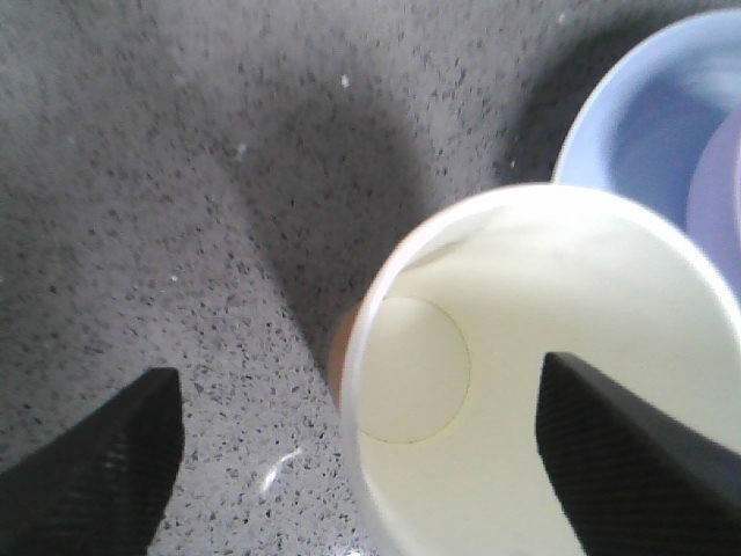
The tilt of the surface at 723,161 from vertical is 7 deg.
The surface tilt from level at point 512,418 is 84 deg.
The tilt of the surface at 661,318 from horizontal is 65 deg.
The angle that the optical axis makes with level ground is 79 deg.
